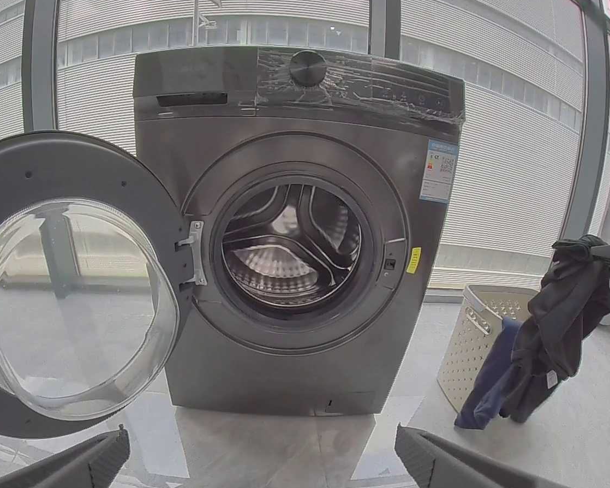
From where the picture was taken, the spot at pixel 466,313 is about seventy-nine centimetres away.
From where the picture was taken, the spot at pixel 250,118 is about forty-six centimetres away.
From where the picture was taken, the spot at pixel 480,352 is about seventy-one centimetres away.
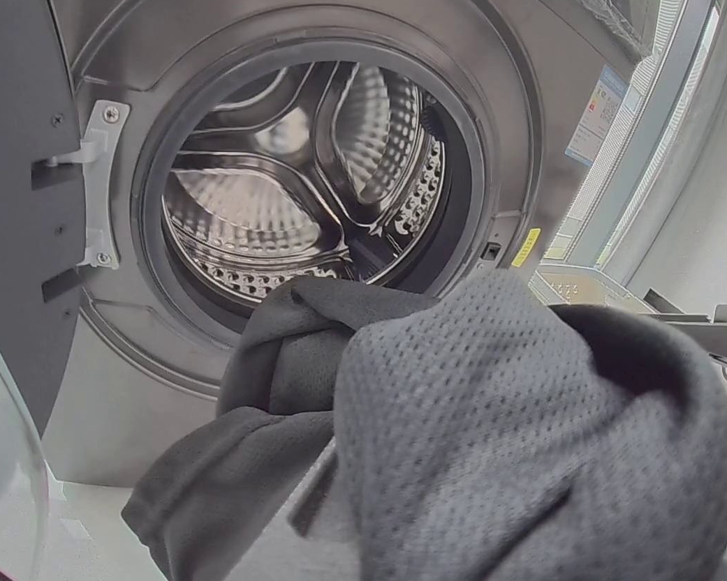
From where the picture was taken, the spot at pixel 106,8 is about fifteen centimetres away.
From where the picture was taken, the spot at pixel 112,155 is about twenty-two centimetres away.
From where the picture was taken, the spot at pixel 691,192 is about one hundred fifty-eight centimetres away.
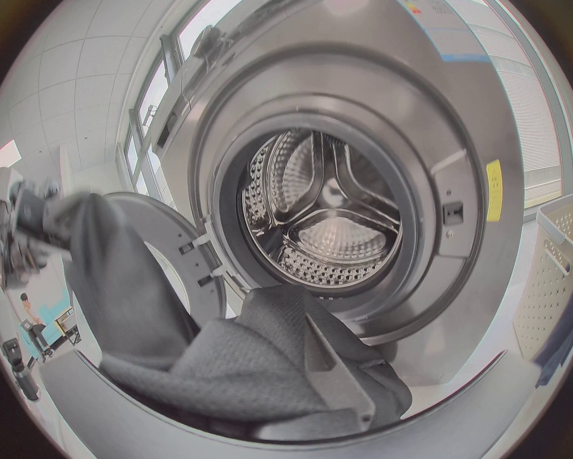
From where the picture was taken, the spot at pixel 348,130 is about thirteen centimetres away.
From where the picture was taken, the spot at pixel 341,177 is about forty-one centimetres away.
From where the picture was taken, the spot at pixel 196,206 is about thirty-one centimetres away.
